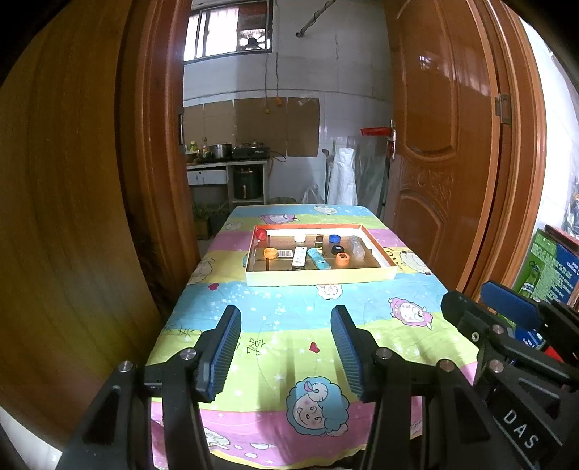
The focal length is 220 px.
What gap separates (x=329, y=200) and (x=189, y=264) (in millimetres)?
1559

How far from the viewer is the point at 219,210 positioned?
2.017 metres

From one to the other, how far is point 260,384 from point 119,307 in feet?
0.689

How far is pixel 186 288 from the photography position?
1.289 feet

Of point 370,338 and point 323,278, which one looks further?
point 323,278

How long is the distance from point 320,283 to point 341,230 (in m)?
0.245

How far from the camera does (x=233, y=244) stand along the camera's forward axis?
0.558m

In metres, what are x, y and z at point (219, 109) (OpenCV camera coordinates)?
(-0.716, -1.534, 1.931)

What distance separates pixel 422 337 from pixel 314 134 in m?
2.278

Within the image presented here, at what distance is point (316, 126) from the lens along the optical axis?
2.055 meters

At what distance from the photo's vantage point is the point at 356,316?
1.105 feet

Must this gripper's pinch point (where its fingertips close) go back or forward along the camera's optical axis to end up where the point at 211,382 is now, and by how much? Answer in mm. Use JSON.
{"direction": "back", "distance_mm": 63}

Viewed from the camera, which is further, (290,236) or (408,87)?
(408,87)

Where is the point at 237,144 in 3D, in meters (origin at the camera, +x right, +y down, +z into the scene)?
(-0.528, -1.149, 2.118)

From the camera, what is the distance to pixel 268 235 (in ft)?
1.979

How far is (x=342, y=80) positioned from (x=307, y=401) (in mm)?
2631

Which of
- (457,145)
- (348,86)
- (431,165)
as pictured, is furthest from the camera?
(348,86)

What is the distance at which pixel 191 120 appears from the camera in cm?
196.7

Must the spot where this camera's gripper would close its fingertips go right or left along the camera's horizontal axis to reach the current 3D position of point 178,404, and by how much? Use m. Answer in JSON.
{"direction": "left", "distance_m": 0.034}

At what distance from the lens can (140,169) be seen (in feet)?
0.924

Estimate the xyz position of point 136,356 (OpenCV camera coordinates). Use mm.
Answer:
(-224, 154, 249)

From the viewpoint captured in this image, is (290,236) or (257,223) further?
(257,223)

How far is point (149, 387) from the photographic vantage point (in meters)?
0.061

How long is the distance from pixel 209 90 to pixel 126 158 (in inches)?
90.75

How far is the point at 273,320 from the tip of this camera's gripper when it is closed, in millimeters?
215

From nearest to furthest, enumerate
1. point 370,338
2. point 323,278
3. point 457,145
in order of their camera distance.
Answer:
point 370,338 → point 323,278 → point 457,145

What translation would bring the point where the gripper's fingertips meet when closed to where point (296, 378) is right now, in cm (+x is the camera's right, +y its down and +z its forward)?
(1.2, 12.0, 11.3)
